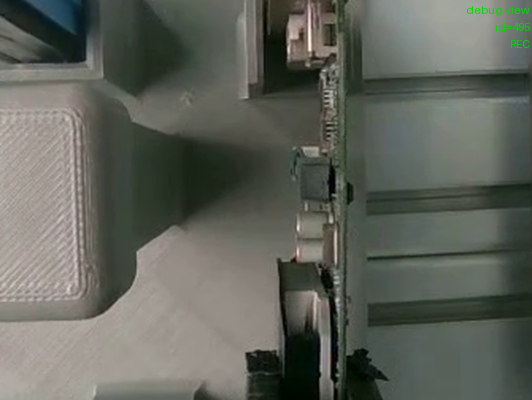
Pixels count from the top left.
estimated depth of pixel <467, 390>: 22.4 centimeters
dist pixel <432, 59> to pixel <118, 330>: 14.5 centimeters
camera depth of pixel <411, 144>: 22.0 centimeters
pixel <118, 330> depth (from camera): 21.8 centimeters
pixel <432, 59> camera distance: 21.9 centimeters
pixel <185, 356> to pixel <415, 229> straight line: 9.2 centimeters
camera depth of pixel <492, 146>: 22.0 centimeters
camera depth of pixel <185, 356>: 21.8 centimeters
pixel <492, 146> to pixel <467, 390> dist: 8.7 centimeters
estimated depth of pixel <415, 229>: 22.2 centimeters
